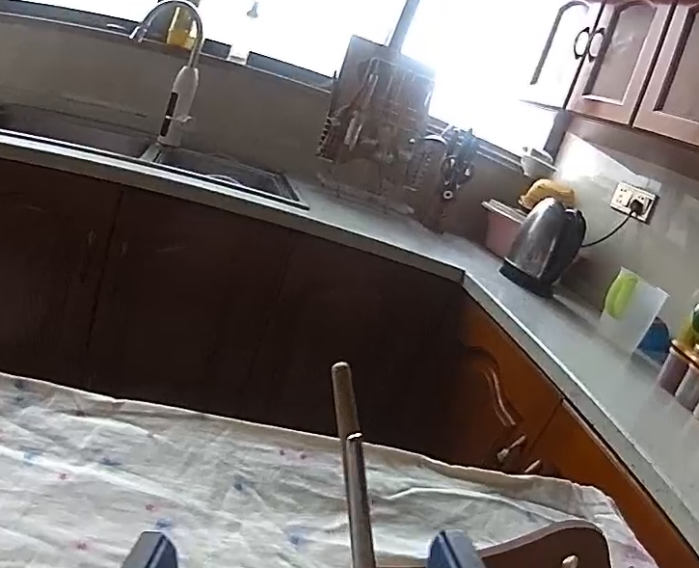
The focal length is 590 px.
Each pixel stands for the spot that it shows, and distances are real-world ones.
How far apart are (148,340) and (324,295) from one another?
0.374 metres

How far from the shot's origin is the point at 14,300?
107.9 cm

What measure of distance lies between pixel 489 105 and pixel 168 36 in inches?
41.17

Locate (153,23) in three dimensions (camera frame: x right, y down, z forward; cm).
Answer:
(-51.9, -74.9, 149.4)

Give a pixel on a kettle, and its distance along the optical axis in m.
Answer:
(544, 243), 1.364 m

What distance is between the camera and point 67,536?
0.307m

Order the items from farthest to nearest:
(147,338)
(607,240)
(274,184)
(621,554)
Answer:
(607,240), (274,184), (147,338), (621,554)

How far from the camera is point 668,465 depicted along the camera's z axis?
681 millimetres

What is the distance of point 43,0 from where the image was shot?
1.529 metres

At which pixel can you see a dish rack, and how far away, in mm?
(385,127), 1515 mm

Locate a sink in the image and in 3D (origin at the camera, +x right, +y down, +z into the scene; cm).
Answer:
[123, 135], at (-56.4, -39.9, 142.4)

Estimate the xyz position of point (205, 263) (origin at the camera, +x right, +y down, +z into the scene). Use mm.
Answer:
(-279, -44, 1147)

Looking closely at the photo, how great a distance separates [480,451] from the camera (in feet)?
3.343

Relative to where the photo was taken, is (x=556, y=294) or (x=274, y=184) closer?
(x=274, y=184)

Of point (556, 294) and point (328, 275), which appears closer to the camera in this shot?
point (328, 275)

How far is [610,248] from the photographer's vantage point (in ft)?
5.348

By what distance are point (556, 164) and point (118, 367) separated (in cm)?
159.7

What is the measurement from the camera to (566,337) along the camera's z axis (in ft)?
3.599

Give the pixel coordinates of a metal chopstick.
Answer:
(359, 532)

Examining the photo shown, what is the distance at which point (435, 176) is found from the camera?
5.257 feet

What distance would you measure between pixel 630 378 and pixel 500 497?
23.95 inches
